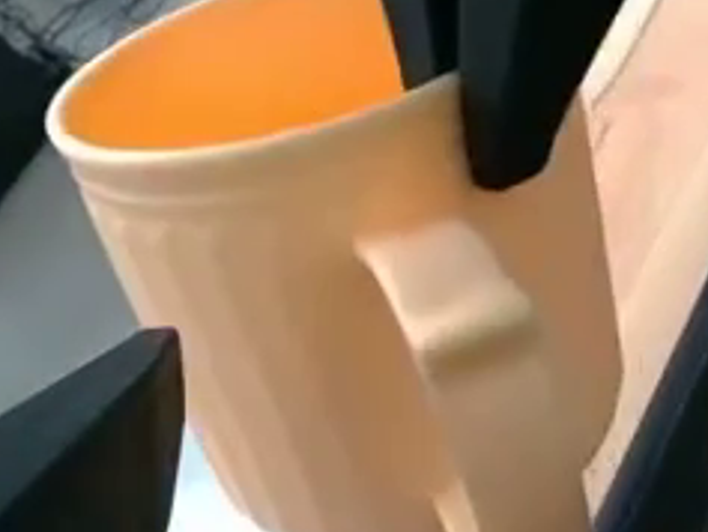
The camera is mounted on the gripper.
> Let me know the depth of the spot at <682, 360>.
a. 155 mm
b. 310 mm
b. 310 mm
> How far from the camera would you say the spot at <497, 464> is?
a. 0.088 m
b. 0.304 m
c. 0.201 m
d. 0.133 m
d. 0.133 m
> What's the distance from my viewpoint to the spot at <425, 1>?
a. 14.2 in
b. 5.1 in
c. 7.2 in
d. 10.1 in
b. 5.1 in
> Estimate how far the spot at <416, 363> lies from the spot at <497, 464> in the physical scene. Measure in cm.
2.0 cm
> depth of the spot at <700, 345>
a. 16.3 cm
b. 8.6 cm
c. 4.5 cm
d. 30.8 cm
d. 30.8 cm
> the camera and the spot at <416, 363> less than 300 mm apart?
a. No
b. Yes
b. Yes
